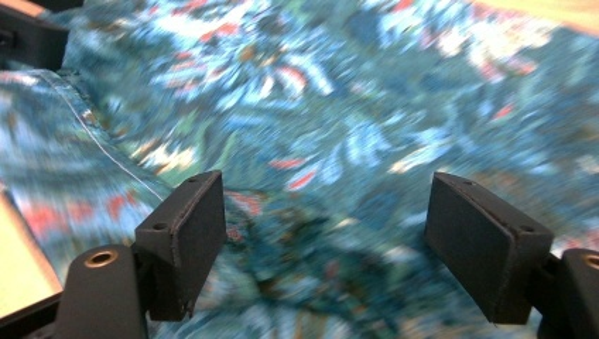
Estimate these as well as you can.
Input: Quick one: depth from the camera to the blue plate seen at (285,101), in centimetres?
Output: no blue plate visible
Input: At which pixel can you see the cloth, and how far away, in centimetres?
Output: (332,119), 15.9 centimeters
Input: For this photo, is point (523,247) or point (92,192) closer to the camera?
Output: point (523,247)
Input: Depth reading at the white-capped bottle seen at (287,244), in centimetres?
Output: no white-capped bottle in this image
